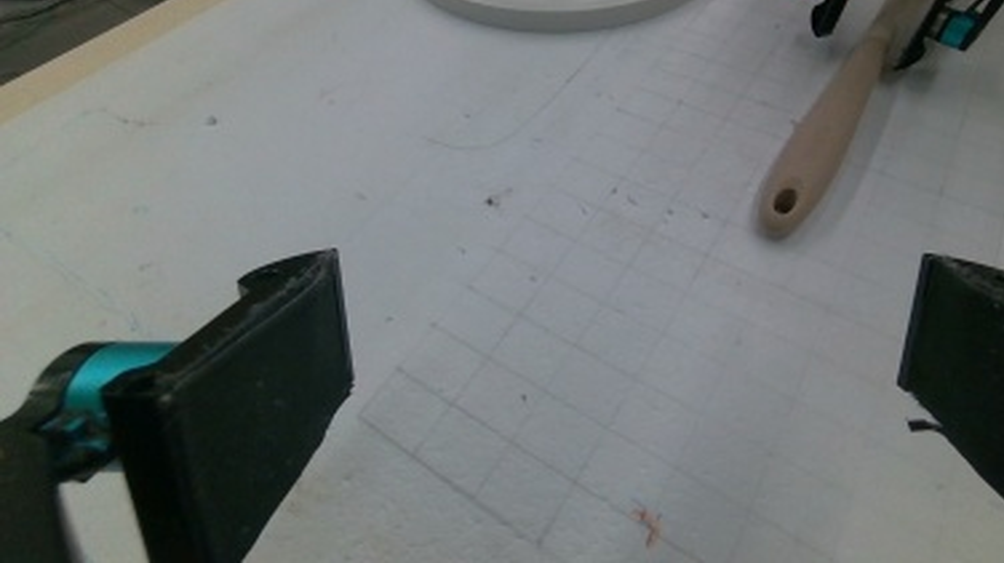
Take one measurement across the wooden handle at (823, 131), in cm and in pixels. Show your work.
True span ≈ 2.0 cm
Edge pixels: (804, 119), (844, 145)
Span in pixels = √((844 - 804)² + (145 - 119)²) = 48 px
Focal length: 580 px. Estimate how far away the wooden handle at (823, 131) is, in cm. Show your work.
Depth = focal length × true span / span in pixels = 580 × 2.0 / 48 = 24.2 cm
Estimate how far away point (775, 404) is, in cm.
18.6
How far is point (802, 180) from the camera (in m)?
0.228
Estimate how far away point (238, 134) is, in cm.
27.8
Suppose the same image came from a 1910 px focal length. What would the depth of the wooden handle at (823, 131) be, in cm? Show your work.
Depth = focal length × true span / span in pixels = 1910 × 2.0 / 48 = 79.6 cm
